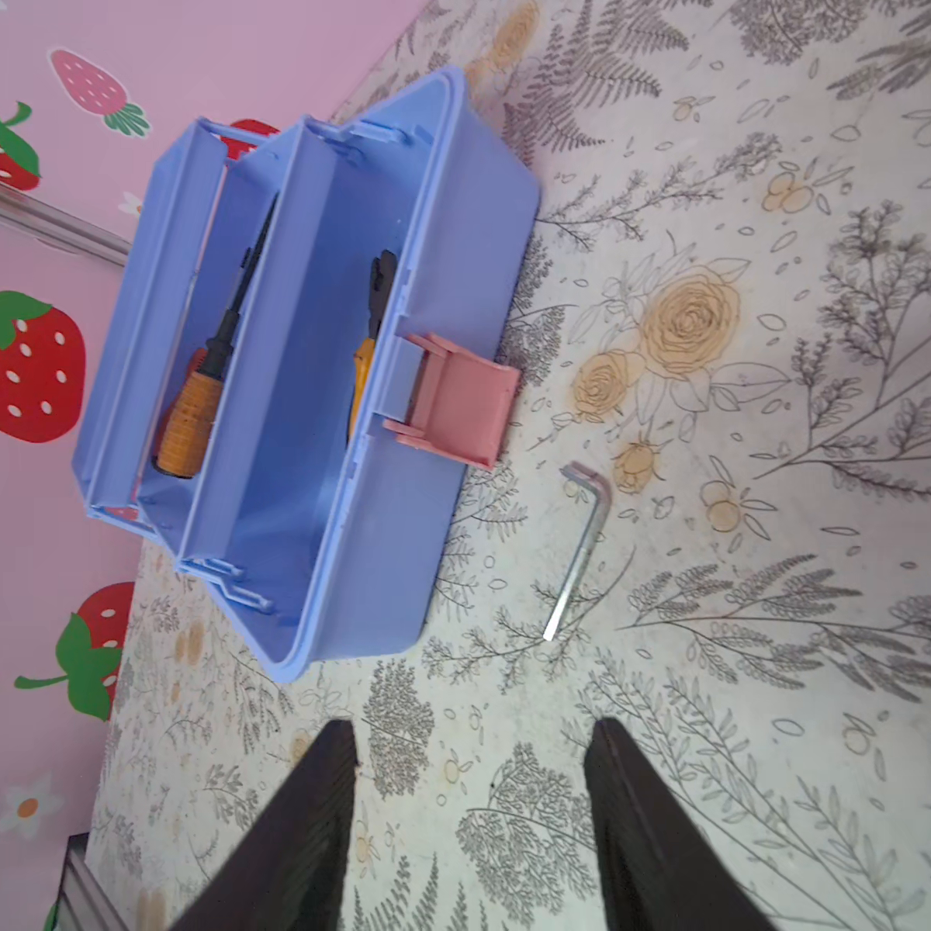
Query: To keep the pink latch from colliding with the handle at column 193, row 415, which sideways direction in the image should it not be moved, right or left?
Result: Left.
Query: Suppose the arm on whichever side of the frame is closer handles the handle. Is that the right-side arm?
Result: No.
